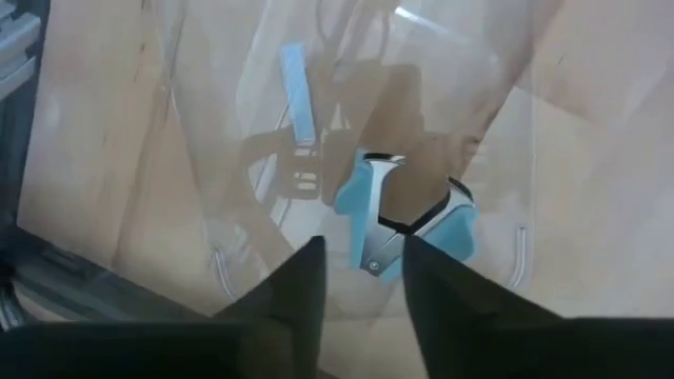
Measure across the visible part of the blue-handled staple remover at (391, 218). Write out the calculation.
True size ≈ 5.4 cm
Edges: (337, 194), (473, 254)
Size in the image = √((473 - 337)² + (254 - 194)²) = 149 px
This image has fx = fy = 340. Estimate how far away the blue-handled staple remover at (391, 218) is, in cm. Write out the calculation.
Distance from the camera = focal length × true size / size in the image = 340 × 5.4 / 149 = 12.3 cm
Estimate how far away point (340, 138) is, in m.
0.140
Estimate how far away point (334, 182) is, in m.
0.144
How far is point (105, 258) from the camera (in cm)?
16.8
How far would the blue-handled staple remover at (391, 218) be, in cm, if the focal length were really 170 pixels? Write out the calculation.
Distance from the camera = focal length × true size / size in the image = 170 × 5.4 / 149 = 6.2 cm
